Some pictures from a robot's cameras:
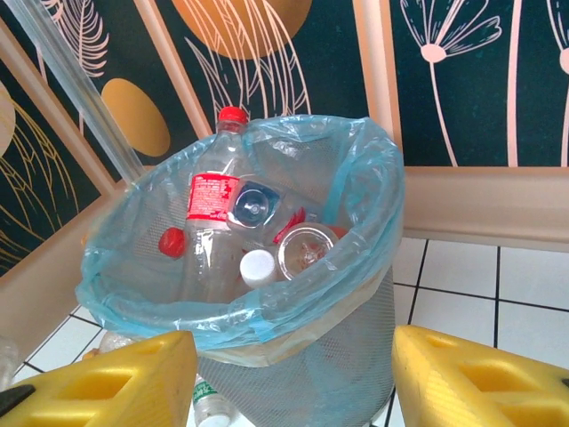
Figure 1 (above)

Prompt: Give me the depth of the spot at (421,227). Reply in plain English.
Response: The distance between the camera and the spot at (421,227) comes out to 59 cm.

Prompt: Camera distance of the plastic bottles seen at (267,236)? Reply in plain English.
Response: The plastic bottles seen at (267,236) have a depth from the camera of 31 cm.

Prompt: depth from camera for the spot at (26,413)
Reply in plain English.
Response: Along the camera's viewing axis, the spot at (26,413) is 6 cm out.

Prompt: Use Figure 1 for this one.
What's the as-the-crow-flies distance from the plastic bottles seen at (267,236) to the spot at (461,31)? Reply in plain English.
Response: The 3D distance between the plastic bottles seen at (267,236) and the spot at (461,31) comes to 33 cm.

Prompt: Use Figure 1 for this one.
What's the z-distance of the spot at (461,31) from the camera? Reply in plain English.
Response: Looking through the camera, the spot at (461,31) is about 40 cm away.

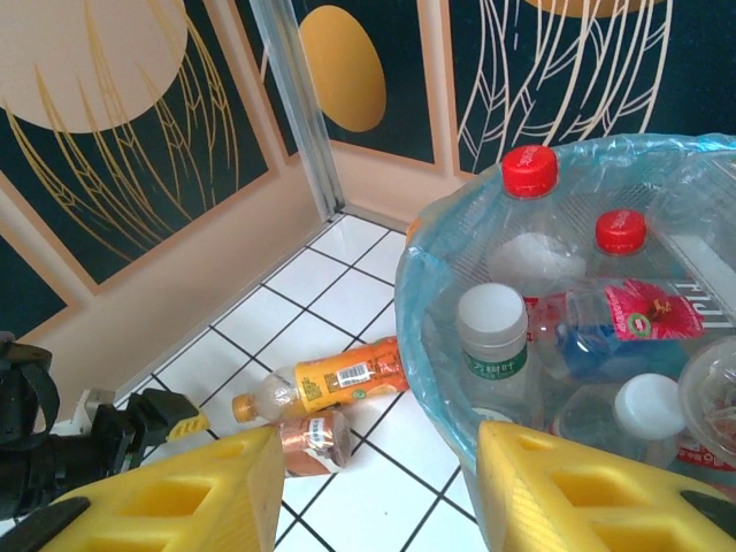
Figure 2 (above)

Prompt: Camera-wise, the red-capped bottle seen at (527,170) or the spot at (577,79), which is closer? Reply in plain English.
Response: Looking at the red-capped bottle seen at (527,170) and the spot at (577,79), what sits nearer the lens is the red-capped bottle seen at (527,170).

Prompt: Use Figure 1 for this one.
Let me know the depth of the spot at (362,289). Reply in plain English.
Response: Along the camera's viewing axis, the spot at (362,289) is 23 cm out.

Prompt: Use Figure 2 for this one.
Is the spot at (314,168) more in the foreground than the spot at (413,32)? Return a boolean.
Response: false

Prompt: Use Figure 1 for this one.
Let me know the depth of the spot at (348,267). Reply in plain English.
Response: The spot at (348,267) appears at a camera distance of 20 cm.

